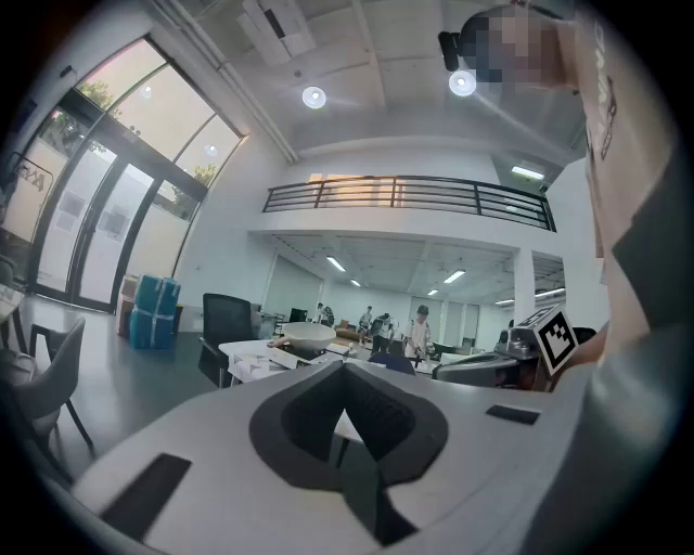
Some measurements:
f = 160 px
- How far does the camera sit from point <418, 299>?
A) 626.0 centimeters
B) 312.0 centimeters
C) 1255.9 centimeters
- A)
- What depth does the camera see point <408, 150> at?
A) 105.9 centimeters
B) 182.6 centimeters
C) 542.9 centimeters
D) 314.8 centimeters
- D)
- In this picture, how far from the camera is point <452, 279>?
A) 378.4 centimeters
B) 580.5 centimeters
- A)
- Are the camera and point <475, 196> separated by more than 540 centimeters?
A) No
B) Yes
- A)
